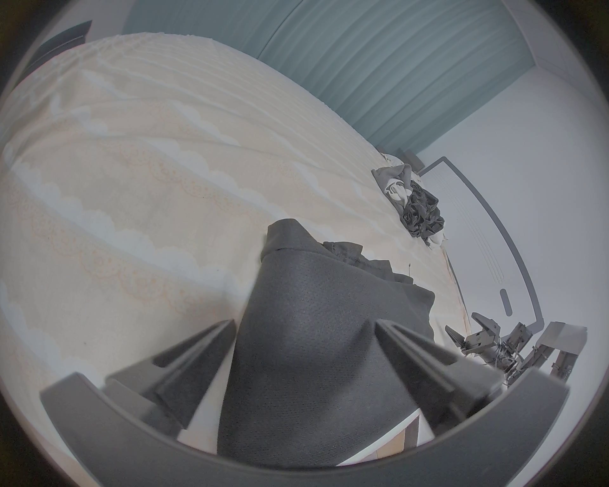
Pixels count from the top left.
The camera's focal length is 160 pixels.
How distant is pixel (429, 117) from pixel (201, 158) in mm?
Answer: About 1967 millimetres, straight-line.
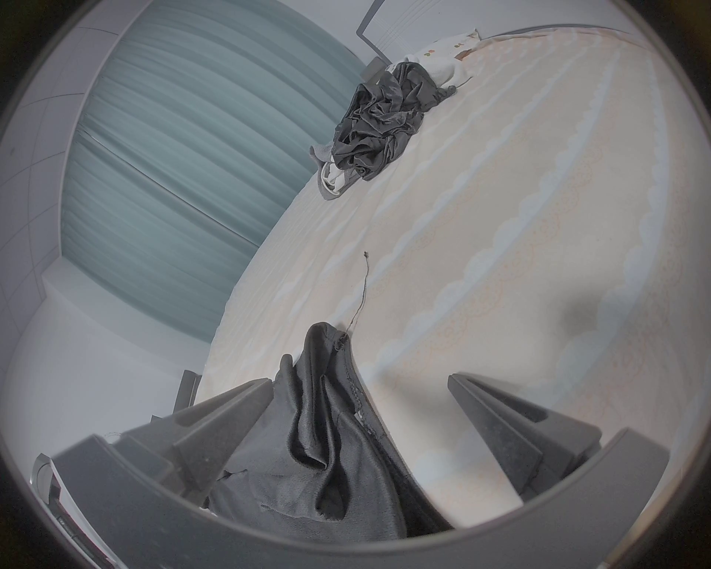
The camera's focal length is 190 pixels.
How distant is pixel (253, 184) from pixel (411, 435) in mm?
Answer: About 1713 millimetres, straight-line.
